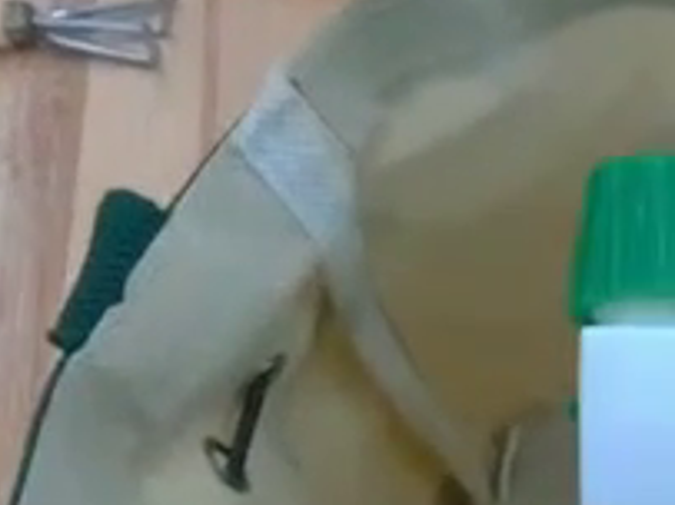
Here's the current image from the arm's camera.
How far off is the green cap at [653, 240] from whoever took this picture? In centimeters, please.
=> 9.3
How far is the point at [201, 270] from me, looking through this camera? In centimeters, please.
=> 15.9
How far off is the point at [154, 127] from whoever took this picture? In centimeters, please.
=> 38.7
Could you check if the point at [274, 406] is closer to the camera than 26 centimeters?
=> yes
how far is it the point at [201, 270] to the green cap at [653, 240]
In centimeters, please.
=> 8.0
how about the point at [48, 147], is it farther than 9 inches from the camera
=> yes
